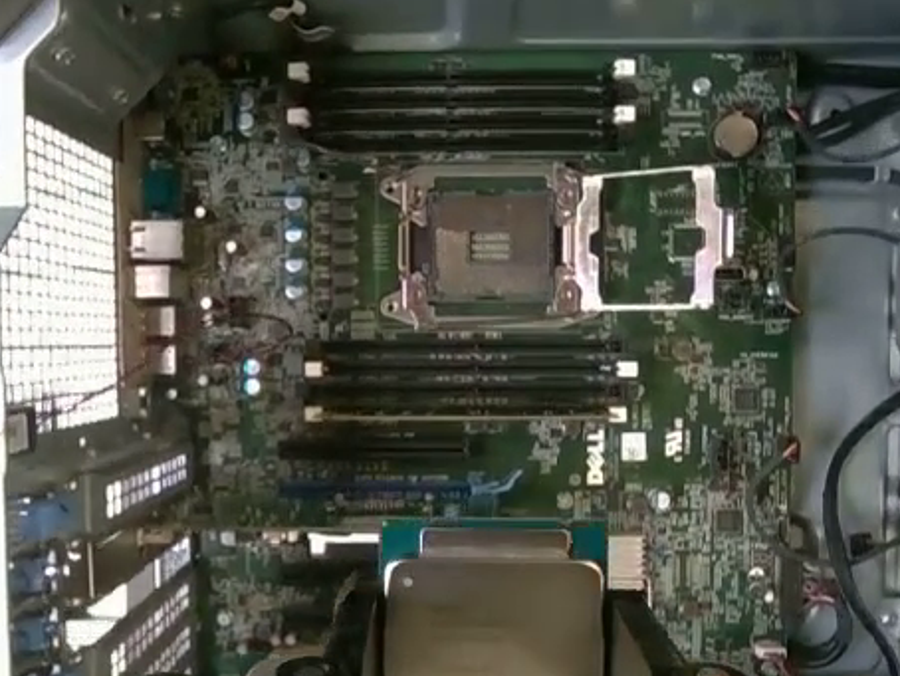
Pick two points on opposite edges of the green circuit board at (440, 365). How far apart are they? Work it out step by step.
Real size ~ 28.7 cm
Edges: (185, 375), (790, 352)
Size in the image = sqrt((790 - 185)**2 + (375 - 352)**2) = 605 px
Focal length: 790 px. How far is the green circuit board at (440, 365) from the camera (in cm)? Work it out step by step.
Distance from the camera = focal length * real size / size in the image = 790 * 28.7 / 605 = 37.5 cm
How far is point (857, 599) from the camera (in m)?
0.352
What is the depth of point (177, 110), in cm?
37.0
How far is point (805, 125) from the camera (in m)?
0.359
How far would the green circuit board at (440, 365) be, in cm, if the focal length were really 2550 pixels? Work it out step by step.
Distance from the camera = focal length * real size / size in the image = 2550 * 28.7 / 605 = 121.0 cm
